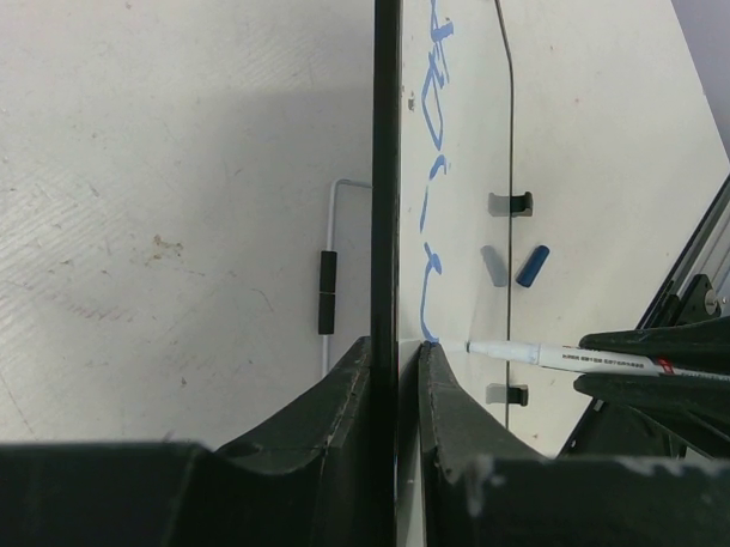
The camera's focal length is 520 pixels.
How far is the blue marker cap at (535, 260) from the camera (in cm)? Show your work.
True span ≈ 4.1 cm
Edge pixels: (521, 285), (544, 245)
Span in the image = √((544 − 521)² + (285 − 245)²) = 46 px
Depth = focal length × true span ÷ span in the image = 520 × 4.1 ÷ 46 = 46.3 cm
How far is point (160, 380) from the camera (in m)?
0.28
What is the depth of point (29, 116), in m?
0.24
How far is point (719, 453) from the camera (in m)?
0.21
